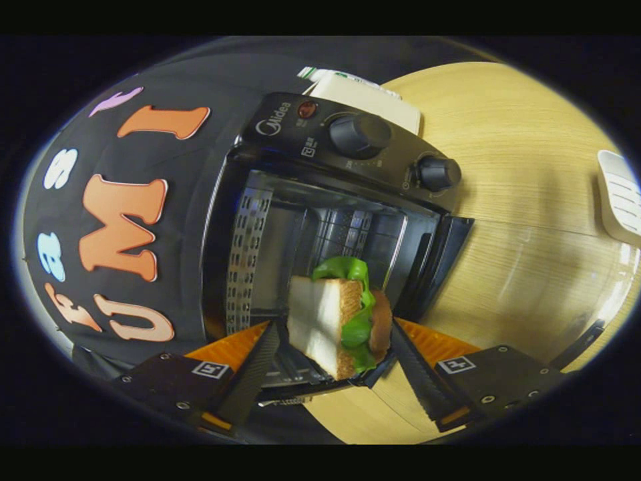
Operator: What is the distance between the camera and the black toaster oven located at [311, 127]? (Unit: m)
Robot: 0.103 meters
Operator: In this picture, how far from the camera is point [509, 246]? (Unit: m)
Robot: 0.120 meters
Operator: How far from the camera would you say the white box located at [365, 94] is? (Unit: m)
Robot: 0.183 meters
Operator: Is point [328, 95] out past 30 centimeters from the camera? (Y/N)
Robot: N
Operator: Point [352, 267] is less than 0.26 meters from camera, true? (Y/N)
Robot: Y
